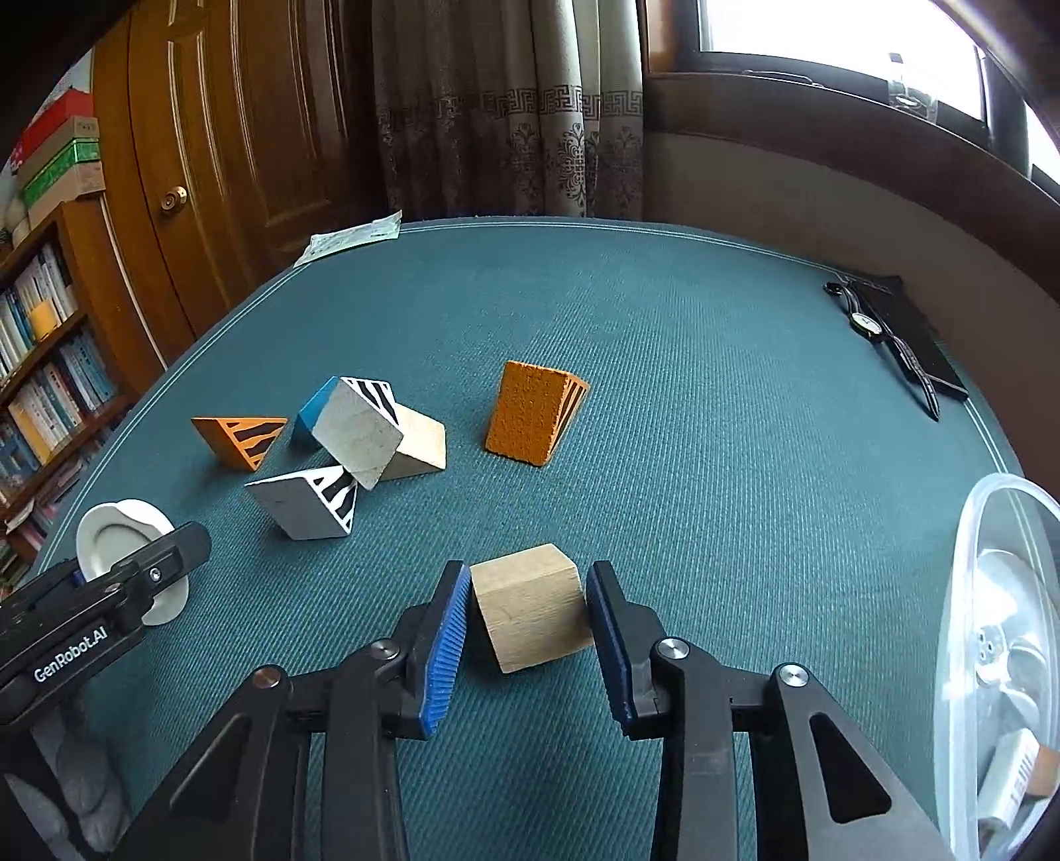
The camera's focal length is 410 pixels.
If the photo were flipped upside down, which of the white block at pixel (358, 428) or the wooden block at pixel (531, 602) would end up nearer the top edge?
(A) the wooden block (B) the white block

(A) the wooden block

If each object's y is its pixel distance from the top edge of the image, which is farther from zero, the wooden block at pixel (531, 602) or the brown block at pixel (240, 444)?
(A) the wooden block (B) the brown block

(A) the wooden block

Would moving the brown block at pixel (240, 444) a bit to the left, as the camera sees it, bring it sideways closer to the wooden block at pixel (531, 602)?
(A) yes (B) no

(B) no

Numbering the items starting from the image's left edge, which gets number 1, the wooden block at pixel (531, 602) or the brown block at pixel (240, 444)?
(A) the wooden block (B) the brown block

(B) the brown block

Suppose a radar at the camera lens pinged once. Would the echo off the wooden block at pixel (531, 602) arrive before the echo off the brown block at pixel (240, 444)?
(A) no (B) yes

(B) yes

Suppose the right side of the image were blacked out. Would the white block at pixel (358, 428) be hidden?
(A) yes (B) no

(B) no

